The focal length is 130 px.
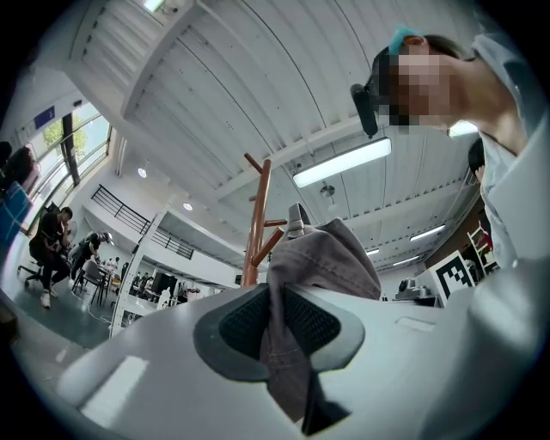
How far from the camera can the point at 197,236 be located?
133.0cm

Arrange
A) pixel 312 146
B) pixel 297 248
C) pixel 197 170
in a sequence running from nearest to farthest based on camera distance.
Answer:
pixel 297 248
pixel 312 146
pixel 197 170

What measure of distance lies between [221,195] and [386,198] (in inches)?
121.22

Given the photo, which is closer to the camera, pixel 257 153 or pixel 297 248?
pixel 297 248

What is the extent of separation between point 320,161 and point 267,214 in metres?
1.59

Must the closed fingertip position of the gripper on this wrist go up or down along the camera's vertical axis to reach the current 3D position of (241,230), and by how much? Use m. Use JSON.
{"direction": "down", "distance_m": 0.196}

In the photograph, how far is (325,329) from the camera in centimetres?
5.6

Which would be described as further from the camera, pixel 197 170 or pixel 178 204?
pixel 178 204

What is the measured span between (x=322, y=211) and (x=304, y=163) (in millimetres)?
1150

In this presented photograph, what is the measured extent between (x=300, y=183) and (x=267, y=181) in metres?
1.22

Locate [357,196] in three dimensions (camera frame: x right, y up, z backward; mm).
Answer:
(1500, 413, -2118)

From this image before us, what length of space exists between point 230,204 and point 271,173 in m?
1.09

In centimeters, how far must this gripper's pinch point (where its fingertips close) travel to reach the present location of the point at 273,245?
12.3

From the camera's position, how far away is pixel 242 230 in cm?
270.2

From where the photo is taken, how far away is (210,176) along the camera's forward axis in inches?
77.68

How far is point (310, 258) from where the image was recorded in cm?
11.3

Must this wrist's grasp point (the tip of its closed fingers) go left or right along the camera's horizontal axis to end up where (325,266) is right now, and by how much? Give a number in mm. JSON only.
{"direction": "right", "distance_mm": 39}

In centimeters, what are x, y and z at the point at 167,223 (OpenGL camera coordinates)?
(-114.9, -5.2, -115.9)

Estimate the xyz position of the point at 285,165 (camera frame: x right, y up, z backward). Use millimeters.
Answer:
(159, 768, -1774)

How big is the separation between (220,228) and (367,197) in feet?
10.73

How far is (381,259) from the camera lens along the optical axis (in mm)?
4077

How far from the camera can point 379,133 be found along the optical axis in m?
1.22

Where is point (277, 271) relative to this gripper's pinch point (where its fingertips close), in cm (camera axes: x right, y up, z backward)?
(-0.6, 0.7, 0.0)

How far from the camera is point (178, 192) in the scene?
86.61 inches

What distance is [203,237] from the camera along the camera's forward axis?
1.33m

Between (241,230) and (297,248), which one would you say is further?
(241,230)

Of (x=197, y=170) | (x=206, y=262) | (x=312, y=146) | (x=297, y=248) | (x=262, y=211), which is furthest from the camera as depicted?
(x=206, y=262)
